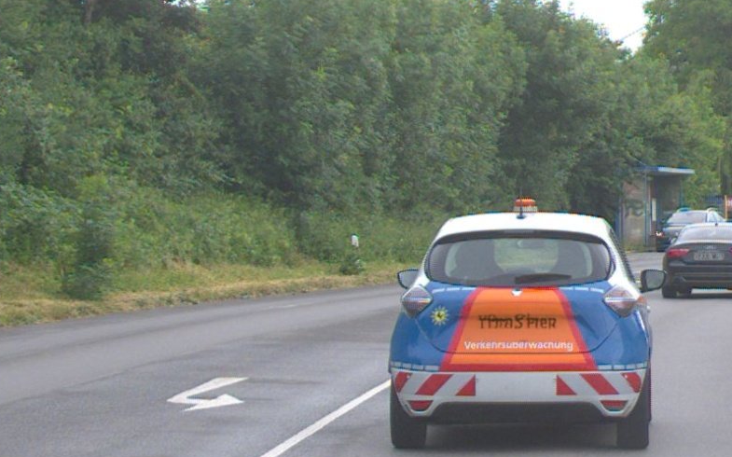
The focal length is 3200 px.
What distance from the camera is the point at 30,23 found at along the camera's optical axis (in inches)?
2255

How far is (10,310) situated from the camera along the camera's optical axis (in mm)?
41734

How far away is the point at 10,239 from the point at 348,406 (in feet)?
82.3

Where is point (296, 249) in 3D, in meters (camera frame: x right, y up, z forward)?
(-1.43, -0.44, 66.84)

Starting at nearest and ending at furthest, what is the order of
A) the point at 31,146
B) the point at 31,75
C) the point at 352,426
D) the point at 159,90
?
the point at 352,426 < the point at 31,146 < the point at 31,75 < the point at 159,90

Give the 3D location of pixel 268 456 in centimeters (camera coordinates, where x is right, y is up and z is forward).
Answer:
(-59, -136, 1924)

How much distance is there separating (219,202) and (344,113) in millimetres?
8495

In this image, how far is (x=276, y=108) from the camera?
233ft

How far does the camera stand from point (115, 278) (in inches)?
1916

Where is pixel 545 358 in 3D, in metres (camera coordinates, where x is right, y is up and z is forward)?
(1.11, -0.81, 19.85)

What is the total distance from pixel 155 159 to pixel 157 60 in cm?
448

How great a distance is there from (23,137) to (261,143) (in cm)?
1843

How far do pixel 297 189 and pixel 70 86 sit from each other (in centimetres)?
1410

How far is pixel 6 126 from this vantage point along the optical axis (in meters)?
51.8

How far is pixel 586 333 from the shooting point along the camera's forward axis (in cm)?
1999

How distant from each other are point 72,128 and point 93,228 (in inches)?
116

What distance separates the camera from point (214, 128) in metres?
66.0

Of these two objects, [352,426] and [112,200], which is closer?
[352,426]

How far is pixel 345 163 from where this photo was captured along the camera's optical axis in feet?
235

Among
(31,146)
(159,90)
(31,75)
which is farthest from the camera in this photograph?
(159,90)

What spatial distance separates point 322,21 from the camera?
70959 mm

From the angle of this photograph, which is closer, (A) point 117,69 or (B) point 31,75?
(B) point 31,75
